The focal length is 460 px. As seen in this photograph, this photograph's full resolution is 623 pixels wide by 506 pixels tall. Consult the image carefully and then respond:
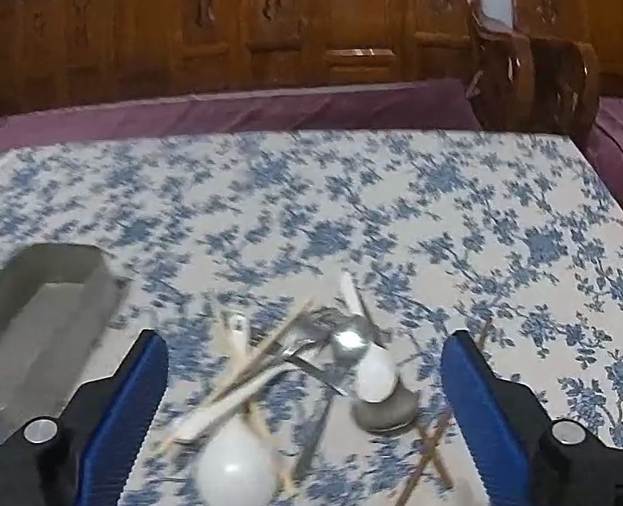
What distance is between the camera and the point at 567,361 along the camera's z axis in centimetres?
32.2

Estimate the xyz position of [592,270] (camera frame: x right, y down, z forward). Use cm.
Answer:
(28.1, 2.2, 40.1)

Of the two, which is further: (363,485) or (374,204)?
(374,204)

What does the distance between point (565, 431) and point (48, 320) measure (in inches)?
17.89

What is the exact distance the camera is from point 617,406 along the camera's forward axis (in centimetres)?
27.9

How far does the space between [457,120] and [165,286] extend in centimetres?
80.3

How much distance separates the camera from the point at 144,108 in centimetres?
128.7

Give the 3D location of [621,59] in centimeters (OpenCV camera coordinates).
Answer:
(93.1, -55.9, 106.0)

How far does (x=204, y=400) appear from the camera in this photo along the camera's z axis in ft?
1.082

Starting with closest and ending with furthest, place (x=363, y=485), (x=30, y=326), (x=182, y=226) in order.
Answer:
(x=363, y=485)
(x=30, y=326)
(x=182, y=226)

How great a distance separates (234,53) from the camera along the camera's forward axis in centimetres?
128.5

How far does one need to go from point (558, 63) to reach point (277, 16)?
0.817m

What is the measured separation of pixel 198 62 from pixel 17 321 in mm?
1125

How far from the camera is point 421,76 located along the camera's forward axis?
121.1cm

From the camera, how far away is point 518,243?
44.9 centimetres

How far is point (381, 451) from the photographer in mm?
286

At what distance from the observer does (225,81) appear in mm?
1321

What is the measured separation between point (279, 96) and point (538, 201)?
87.1 cm

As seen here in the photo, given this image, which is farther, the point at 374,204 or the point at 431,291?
the point at 374,204

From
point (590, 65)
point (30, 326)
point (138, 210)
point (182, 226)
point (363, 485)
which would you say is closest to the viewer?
point (363, 485)

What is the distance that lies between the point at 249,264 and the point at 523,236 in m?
0.289

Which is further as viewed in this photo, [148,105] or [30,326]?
[148,105]

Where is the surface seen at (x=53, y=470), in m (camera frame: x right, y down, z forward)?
(-0.047, 0.041, 0.069)
